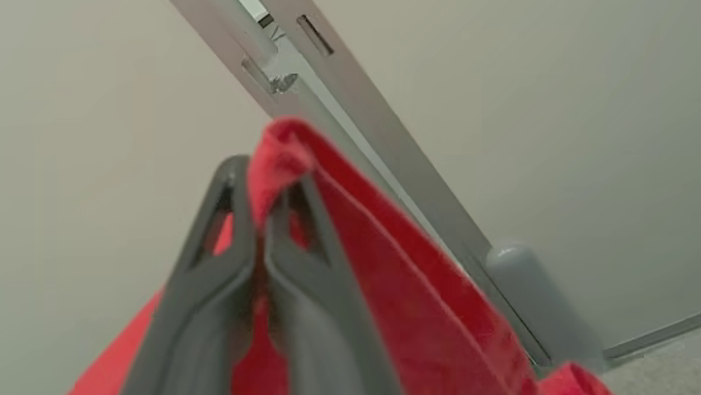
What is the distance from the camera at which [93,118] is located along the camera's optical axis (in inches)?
18.33

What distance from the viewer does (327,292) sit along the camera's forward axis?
0.079 m

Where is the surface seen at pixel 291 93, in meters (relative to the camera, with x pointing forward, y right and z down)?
(0.471, -0.043, -0.078)

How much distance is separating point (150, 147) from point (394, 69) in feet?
0.649

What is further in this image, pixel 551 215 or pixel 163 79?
pixel 551 215

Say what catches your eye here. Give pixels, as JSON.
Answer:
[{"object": "red cloth", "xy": [442, 328]}]

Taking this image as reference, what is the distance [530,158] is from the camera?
51.1cm

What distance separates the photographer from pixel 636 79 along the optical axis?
478mm

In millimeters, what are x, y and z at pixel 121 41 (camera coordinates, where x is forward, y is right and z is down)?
(435, -166, -114)

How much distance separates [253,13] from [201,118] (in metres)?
0.092

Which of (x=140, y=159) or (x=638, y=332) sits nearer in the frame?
(x=140, y=159)

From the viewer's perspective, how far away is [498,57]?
1.527 ft

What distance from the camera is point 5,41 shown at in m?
0.426

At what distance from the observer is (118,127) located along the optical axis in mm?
471

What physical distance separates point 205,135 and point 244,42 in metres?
0.081

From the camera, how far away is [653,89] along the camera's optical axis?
0.483 meters

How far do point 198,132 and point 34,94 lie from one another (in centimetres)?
13.1
